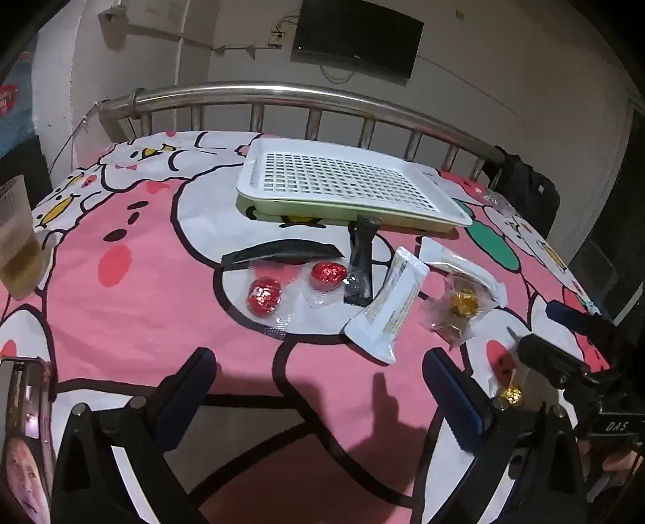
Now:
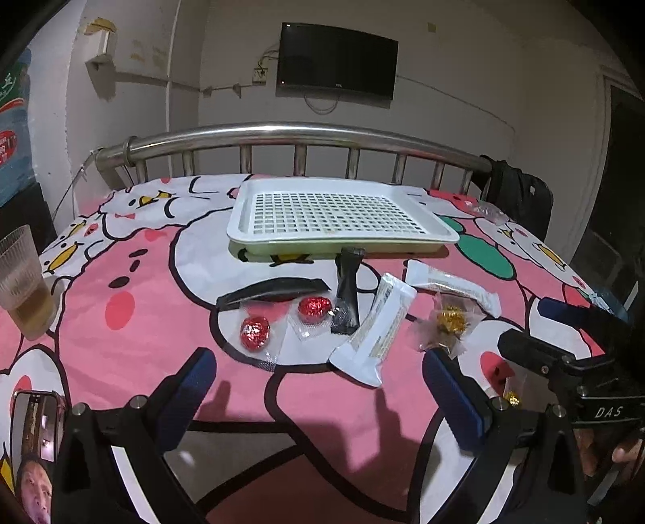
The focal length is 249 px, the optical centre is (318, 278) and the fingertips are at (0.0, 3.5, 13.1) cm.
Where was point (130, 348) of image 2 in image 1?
[123, 307]
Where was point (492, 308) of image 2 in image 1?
[499, 297]
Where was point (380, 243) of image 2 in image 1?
[395, 215]
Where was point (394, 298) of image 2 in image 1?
[409, 274]
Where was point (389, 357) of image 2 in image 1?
[403, 334]
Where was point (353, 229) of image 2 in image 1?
[366, 198]
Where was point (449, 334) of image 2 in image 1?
[461, 317]
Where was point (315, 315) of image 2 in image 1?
[329, 282]
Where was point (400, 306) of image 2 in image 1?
[414, 282]
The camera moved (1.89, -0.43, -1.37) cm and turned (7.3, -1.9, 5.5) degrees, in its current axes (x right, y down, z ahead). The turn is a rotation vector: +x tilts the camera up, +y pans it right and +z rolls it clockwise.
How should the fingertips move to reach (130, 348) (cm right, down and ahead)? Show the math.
In image 1: (123, 307)
Lens distortion: too large to triangulate
Depth by eye ≈ 16.0 cm
Right of the camera ≈ -16.0 cm
Down from the camera ≈ 6.0 cm
Offset = (right, down, depth) - fingertips = (-16.0, 6.0, 16.0) - (0.0, 3.5, 13.1) = (-16.0, 2.5, 2.9) cm
Between the fingers? no
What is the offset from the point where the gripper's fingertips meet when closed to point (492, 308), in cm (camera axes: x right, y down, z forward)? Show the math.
In image 1: (499, 297)
Lens distortion: too large to triangulate
Depth by eye ≈ 23.5 cm
Right of the camera ≈ 20.1 cm
Down from the camera ≈ 3.5 cm
Offset = (right, down, depth) - fingertips = (20.1, 3.5, 23.5) - (0.0, 3.5, 13.1) = (20.1, 0.0, 10.4) cm
Between the fingers? no
